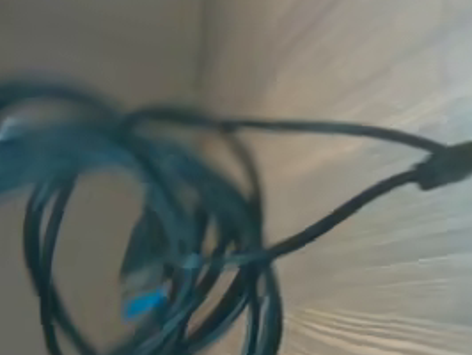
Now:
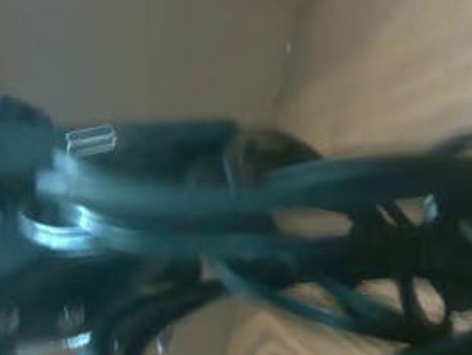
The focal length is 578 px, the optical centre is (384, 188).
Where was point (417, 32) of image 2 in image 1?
[300, 92]
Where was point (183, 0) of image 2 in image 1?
[89, 72]
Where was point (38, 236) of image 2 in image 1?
moved
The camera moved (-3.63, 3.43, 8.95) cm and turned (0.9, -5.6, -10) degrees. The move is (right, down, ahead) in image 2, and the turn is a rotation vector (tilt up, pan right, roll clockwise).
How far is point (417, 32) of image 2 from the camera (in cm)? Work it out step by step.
Match in image 1: (300, 92)
Lens distortion: small
Without the rotation = (300, 92) rotated by (-0.9, 5.6, 10) degrees = (374, 94)
Parallax in y = 94 - 32 = 62 px
Pixels from centre = 94 - 188 = -94 px
Depth = (focal length * move down - pixels from centre * move ahead) / parallax = (578 * 3.43 - (-94) * 8.95) / 62 = (1982.54 - (-841.3)) / 62 = 2823.84 / 62 = 45.5 cm
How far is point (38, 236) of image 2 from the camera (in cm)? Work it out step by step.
Match in image 1: it moved, so can't triangulate
Estimated depth ~ 10.6 cm
